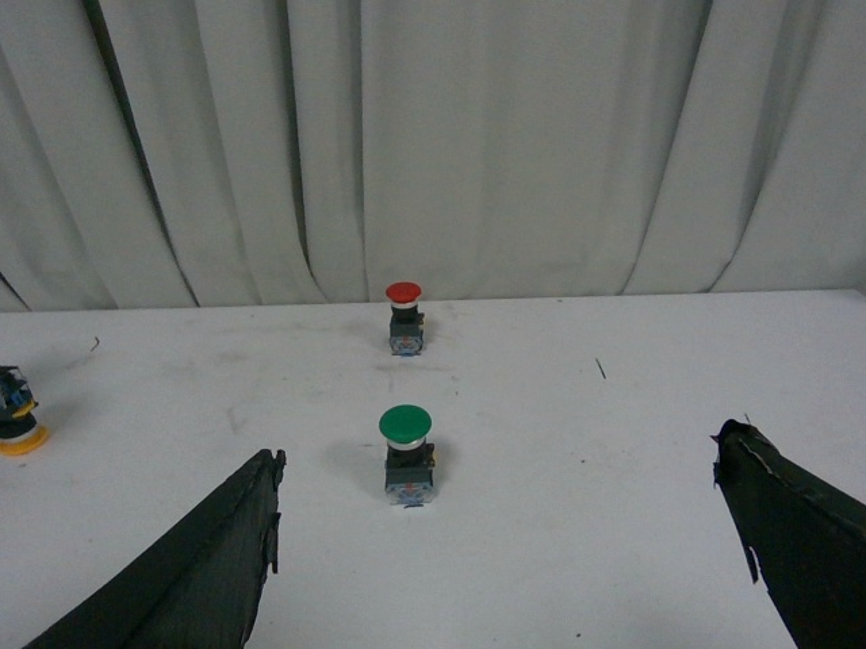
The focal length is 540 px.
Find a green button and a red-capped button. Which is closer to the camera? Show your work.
Green button: pixel (403, 425), depth ≈ 38.6 cm
Red-capped button: pixel (403, 291), depth ≈ 57.3 cm
Comparison: 38.6 < 57.3
Answer: green button
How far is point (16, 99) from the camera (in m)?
0.56
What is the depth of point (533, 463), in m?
0.46
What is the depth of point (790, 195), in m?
0.61
